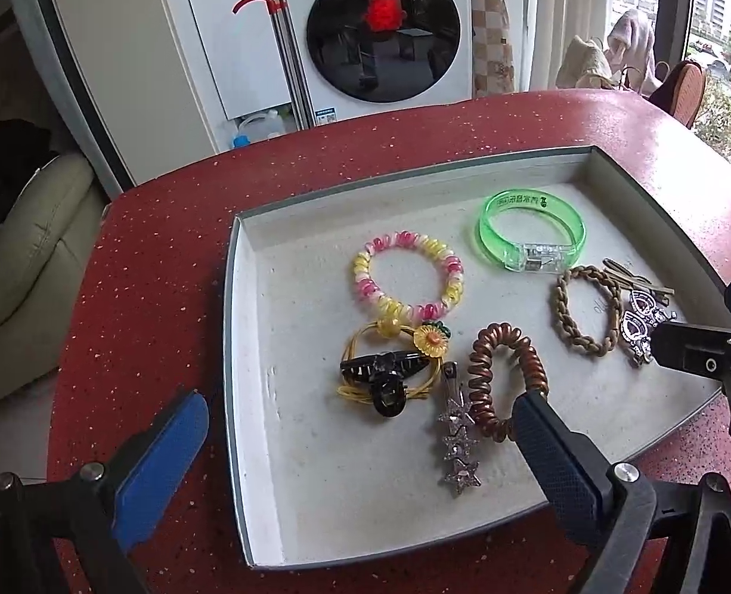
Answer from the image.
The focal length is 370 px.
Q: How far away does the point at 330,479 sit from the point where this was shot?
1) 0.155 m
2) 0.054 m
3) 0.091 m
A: 1)
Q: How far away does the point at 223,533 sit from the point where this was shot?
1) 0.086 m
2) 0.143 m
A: 2)
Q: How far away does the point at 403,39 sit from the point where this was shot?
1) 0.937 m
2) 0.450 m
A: 1)
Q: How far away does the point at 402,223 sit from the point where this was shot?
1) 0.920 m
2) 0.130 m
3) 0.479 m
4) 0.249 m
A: 4)
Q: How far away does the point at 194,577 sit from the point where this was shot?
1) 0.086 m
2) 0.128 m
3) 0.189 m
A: 2)
